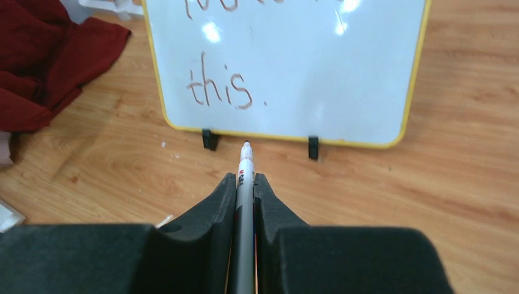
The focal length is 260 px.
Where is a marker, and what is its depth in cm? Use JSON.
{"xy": [242, 242], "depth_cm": 9.9}
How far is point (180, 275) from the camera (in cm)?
5.1
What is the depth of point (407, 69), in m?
0.288
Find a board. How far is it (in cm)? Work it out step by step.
Location: (289, 70)
Edges: (156, 74), (415, 74)
Size in the image = 415 - 156 = 259 px
True size ≈ 34.3 cm
Distance from the camera = focal length * true size / size in the image = 260 * 34.3 / 259 = 34.4 cm
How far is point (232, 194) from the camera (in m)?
0.113
